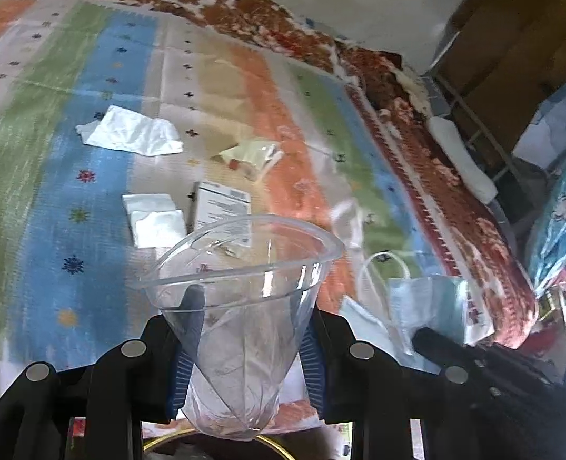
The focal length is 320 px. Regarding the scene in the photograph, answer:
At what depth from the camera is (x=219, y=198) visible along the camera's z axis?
40.0cm

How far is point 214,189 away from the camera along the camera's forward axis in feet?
1.337

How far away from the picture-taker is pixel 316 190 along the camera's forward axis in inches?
21.76

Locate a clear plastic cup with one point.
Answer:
(242,312)

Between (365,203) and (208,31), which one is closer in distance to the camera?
(365,203)

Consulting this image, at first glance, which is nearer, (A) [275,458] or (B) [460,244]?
(A) [275,458]

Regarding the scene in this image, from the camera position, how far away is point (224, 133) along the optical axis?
0.504 m

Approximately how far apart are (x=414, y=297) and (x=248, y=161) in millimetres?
317

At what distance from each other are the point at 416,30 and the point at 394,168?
84.5 cm

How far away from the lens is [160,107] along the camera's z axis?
0.462 meters

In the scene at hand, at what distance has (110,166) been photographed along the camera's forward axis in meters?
0.361

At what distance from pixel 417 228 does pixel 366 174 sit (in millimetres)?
165

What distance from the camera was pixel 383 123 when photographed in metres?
0.978

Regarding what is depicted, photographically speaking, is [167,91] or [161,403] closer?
[161,403]

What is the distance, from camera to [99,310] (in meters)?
0.265

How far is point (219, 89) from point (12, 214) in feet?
1.473

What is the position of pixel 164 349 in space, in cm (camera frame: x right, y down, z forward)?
(-3.1, 3.3, 7.9)

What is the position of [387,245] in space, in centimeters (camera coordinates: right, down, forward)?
(19.4, 3.0, 57.6)
